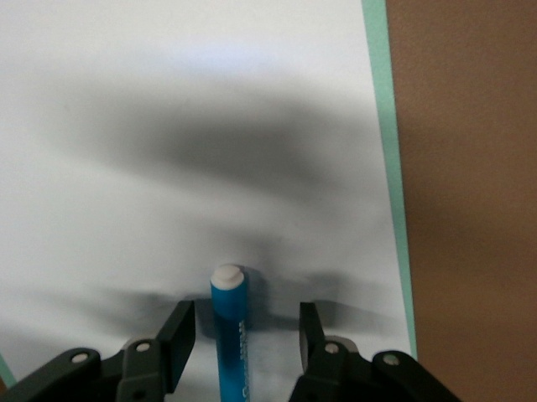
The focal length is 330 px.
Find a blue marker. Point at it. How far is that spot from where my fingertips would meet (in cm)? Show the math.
Where the fingertips would meet: pixel (249, 320), depth ≈ 16.4 cm
Blue marker: pixel (229, 330), depth ≈ 15.1 cm
Ahead = object depth - fingertip depth = 15.1 - 16.4 = -1.3 cm
Right of the fingertips ≈ -0.8 cm
Down from the fingertips ≈ 0.0 cm
Distance = √(ahead² + right² + down²) = √((-1.3)² + (-0.8)² + 0.0²) = 1.5 cm
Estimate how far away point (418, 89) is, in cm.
13.5
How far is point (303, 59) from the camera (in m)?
0.13
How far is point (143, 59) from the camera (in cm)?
12.9
